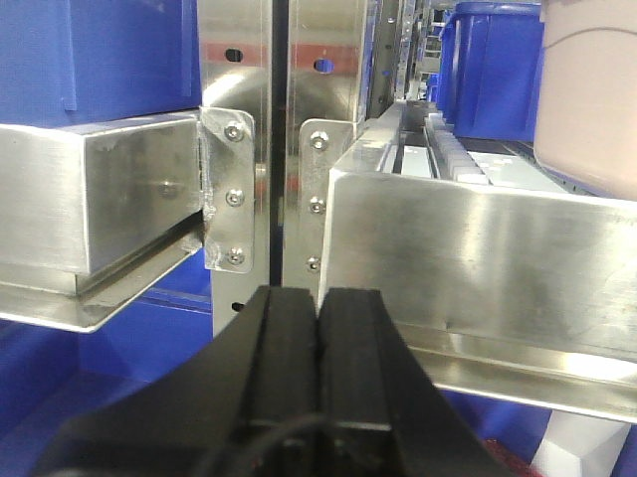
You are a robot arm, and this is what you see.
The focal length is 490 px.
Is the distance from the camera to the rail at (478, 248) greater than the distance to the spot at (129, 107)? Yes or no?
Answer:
No
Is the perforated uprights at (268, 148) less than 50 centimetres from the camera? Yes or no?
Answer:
Yes
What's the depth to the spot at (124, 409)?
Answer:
It's about 6.3 centimetres away.
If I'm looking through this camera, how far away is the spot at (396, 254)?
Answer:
The camera is 20.8 centimetres from the spot at (396, 254).
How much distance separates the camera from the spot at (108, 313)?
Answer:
Around 25.1 centimetres.
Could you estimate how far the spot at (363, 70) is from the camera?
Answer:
The spot at (363, 70) sits about 30.9 centimetres away.
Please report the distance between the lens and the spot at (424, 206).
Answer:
Roughly 20.1 centimetres from the viewpoint.
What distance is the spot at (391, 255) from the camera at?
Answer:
20.9 centimetres.
